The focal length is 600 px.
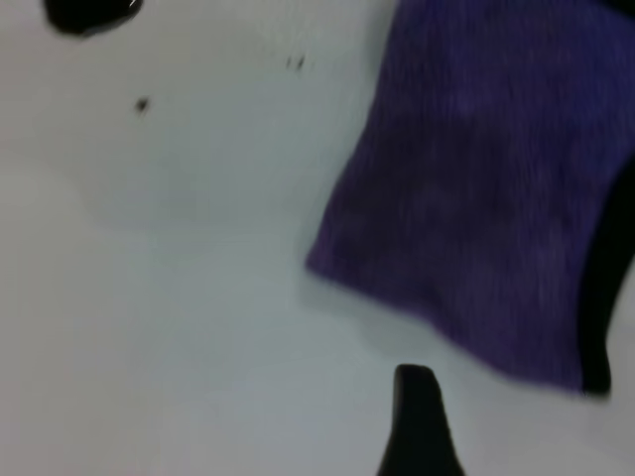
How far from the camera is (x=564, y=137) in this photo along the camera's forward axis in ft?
0.647

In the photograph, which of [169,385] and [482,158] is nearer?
[482,158]

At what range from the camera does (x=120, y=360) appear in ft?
0.785

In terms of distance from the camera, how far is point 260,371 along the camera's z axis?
0.235 metres

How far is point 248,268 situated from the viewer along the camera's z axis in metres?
0.228

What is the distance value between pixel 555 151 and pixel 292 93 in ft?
0.297

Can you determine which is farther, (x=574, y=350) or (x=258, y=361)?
(x=258, y=361)

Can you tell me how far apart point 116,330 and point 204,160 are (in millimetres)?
76

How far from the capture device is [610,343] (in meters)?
0.222

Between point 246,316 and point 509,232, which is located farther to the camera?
point 246,316

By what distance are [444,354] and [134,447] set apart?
130mm

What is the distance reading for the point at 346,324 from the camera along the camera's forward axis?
0.749ft

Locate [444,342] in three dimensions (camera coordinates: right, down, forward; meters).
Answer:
(0.049, 0.037, 0.227)

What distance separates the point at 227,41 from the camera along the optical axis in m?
0.213

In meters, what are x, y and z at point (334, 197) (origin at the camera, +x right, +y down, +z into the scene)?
(0.008, -0.016, 0.217)

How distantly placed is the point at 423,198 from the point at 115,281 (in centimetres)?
12.0

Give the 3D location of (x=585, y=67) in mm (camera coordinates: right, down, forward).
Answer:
(87, -56, 193)

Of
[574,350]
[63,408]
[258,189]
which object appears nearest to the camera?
[574,350]

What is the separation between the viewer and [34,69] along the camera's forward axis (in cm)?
22.0

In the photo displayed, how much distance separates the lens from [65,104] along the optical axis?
0.222 metres

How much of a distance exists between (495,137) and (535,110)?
0.047ft

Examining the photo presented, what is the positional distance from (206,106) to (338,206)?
6.0 cm

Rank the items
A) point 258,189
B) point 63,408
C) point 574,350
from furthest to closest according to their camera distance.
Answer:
point 63,408 → point 258,189 → point 574,350
